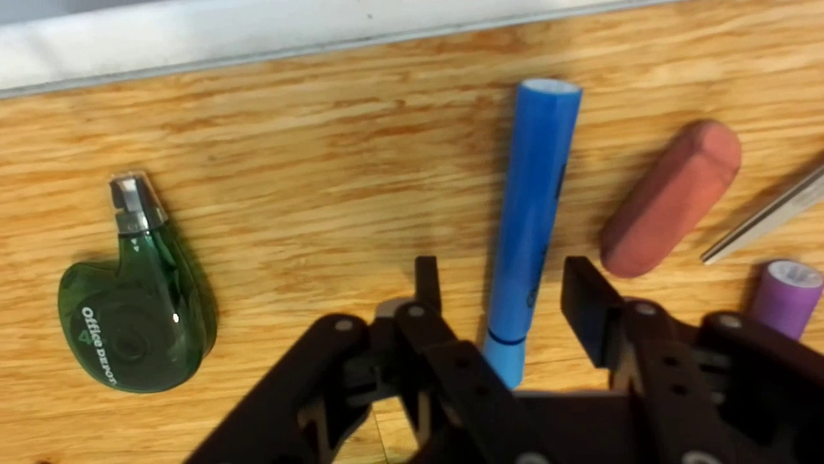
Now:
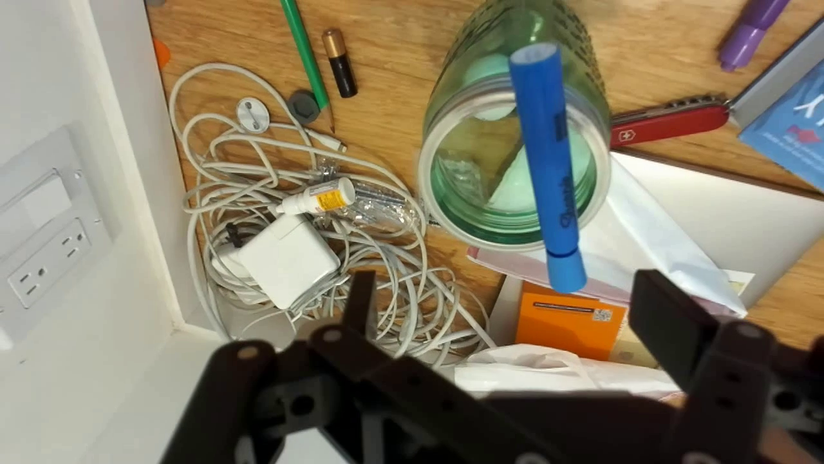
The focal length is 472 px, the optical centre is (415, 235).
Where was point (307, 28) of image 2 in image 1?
out of view
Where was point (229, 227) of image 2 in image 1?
out of view
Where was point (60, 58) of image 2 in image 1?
out of view
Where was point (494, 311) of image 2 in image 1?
out of view
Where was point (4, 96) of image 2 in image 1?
out of view
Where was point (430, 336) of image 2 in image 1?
out of view
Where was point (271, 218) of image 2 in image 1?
out of view
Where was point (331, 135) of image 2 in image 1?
out of view
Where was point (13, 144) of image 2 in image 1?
out of view
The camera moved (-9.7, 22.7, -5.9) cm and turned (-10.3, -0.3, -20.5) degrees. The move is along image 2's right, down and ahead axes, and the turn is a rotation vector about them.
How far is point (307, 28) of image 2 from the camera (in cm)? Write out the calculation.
Same point in image 1: out of view, so can't triangulate
Estimated depth ≈ 35.7 cm
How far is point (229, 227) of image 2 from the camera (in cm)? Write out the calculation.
Same point in image 1: out of view, so can't triangulate
Estimated depth ≈ 47.7 cm
